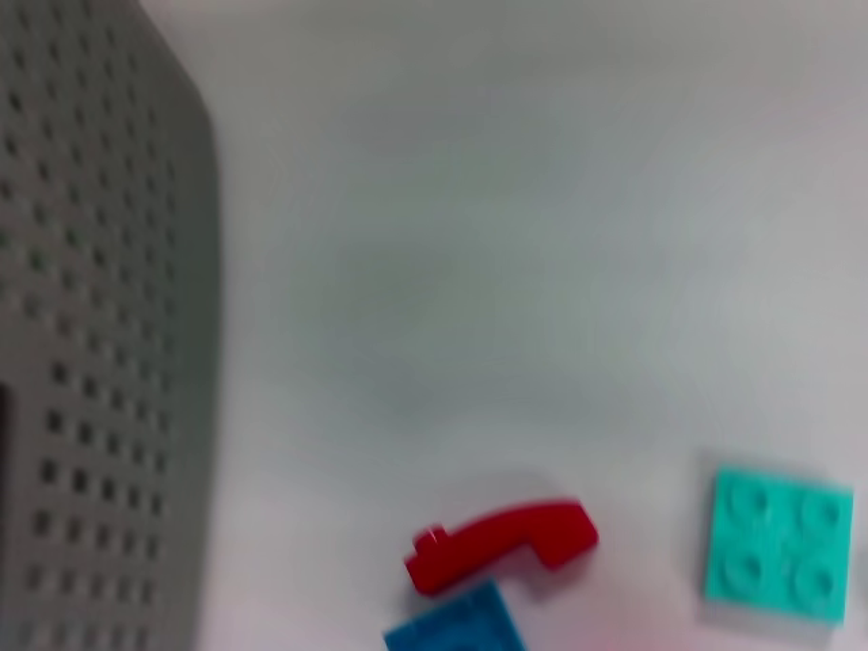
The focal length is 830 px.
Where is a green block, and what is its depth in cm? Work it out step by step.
Pixel: (779, 548)
Opposite edges: (771, 609), (790, 479)
Apparent size = sqrt((790 - 771)^2 + (609 - 479)^2) = 131 px
Real size ≈ 3.1 cm
Distance = focal length * real size / apparent size = 830 * 3.1 / 131 = 19.6 cm
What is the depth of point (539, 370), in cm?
23.2
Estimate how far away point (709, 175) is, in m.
0.237
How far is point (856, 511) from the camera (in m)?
0.203
